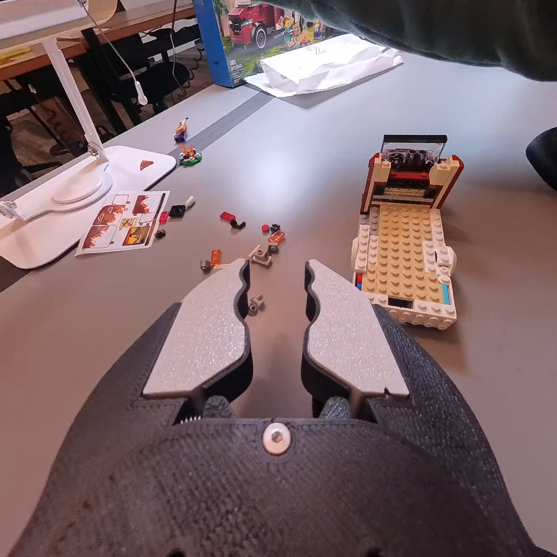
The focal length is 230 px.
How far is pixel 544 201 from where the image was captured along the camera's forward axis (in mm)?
220

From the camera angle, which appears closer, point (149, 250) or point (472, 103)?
point (149, 250)

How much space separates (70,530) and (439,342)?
187 mm

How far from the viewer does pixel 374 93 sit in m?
0.403

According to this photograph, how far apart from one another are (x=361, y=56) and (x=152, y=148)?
42.5cm

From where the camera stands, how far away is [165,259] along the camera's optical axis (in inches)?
9.11

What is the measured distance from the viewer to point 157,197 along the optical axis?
0.959ft

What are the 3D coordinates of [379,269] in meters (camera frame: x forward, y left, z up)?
(0.173, -0.075, 0.007)

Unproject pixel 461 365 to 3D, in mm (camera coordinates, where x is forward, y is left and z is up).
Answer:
(149, -117, -55)

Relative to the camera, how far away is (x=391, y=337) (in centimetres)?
7.9

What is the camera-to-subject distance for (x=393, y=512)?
0.040 m

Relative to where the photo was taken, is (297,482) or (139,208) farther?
(139,208)

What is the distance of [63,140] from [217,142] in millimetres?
1360

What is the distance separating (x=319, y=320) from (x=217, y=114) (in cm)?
48.2

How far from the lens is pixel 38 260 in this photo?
0.244 m

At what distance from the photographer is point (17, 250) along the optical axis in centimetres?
25.8

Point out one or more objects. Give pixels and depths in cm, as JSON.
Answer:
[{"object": "sticker sheet", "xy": [123, 223], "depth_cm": 26.9}, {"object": "grey bracket", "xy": [260, 256], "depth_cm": 20.6}, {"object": "part-built truck", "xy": [403, 250], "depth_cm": 17.9}, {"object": "dark sleeve", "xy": [452, 27], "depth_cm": 19.1}, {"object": "small campfire build", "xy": [190, 155], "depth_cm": 33.1}, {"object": "grey table", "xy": [301, 168], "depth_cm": 29.7}]

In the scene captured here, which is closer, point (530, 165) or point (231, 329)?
point (231, 329)
